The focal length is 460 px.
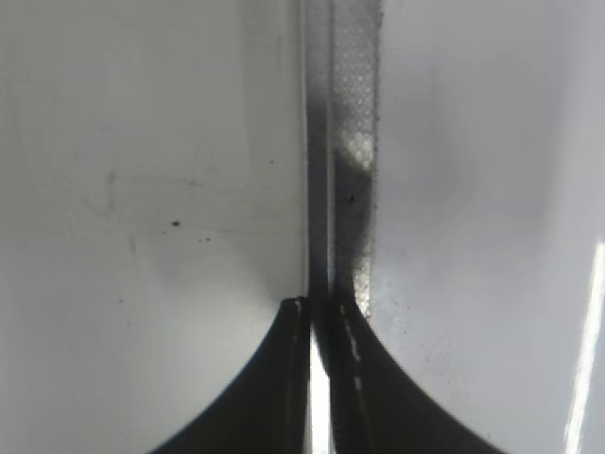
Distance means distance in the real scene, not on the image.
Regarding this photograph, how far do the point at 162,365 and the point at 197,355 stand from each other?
0.034ft

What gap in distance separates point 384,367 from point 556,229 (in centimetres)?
6.8

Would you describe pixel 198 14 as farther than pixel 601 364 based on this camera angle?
No

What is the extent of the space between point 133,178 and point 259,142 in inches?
1.26

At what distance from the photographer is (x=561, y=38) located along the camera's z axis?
0.346ft

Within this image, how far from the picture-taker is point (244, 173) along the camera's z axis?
4.48 inches

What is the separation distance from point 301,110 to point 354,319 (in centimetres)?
5.0

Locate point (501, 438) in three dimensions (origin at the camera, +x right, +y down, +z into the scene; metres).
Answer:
(0.061, 0.070, 0.145)

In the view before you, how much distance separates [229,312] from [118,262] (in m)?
0.032

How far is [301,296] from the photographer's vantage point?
4.74 inches

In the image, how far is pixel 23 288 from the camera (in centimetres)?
12.4

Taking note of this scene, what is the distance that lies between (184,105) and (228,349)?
0.068m

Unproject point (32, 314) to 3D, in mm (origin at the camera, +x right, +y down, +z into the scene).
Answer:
(-73, 28, 126)

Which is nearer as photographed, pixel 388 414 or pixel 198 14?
pixel 388 414

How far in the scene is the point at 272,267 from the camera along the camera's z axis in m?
0.122

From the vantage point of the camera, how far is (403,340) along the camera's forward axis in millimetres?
129

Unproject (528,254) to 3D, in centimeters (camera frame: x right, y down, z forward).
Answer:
(6.1, 1.2, 12.6)

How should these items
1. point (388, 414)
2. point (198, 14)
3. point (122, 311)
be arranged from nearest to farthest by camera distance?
1. point (388, 414)
2. point (198, 14)
3. point (122, 311)

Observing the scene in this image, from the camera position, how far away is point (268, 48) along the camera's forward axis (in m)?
0.102

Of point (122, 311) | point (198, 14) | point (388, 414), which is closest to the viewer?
point (388, 414)

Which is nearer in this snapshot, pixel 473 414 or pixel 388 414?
pixel 388 414

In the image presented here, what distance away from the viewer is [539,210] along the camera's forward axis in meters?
0.121

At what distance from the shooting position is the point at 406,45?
10.3cm
